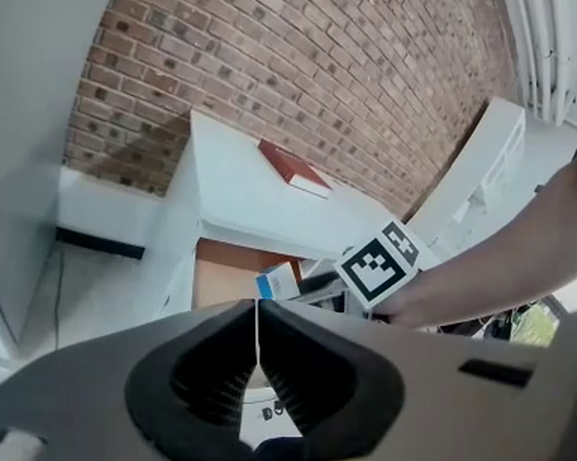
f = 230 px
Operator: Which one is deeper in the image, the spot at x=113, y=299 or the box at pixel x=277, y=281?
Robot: I think the spot at x=113, y=299.
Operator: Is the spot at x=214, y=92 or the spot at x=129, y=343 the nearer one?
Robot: Closer: the spot at x=129, y=343
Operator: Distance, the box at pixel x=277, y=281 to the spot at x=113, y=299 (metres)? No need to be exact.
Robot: 0.82 meters
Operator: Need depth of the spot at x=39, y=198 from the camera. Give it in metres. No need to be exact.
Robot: The spot at x=39, y=198 sits about 0.43 meters away.
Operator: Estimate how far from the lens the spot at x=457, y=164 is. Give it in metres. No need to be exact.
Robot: 1.52 meters.
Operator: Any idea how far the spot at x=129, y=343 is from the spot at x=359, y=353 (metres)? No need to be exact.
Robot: Just about 0.07 meters.
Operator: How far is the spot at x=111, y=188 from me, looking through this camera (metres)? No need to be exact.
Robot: Maybe 0.71 meters.
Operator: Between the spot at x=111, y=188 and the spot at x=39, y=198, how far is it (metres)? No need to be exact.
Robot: Looks like 0.29 meters.
